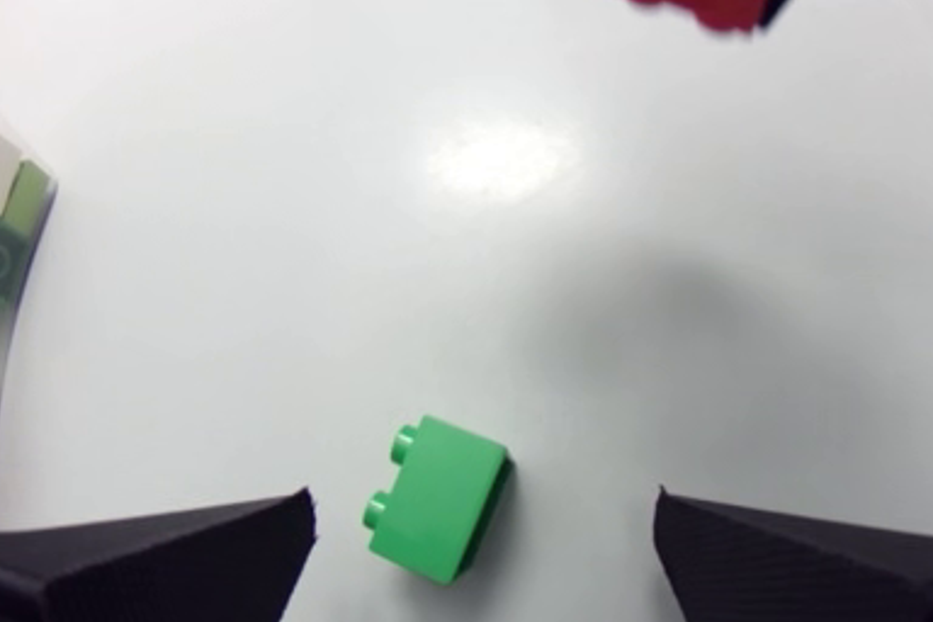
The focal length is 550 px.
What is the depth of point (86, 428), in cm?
15.9
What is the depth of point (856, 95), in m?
0.159
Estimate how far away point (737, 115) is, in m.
0.161
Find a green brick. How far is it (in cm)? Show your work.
Location: (426, 516)
Edge pixels: (405, 568), (462, 431)
Apparent span = sqrt((462 - 405)^2 + (568 - 431)^2) = 148 px
Physical span ≈ 3.1 cm
Depth = focal length * physical span / apparent span = 550 * 3.1 / 148 = 11.5 cm
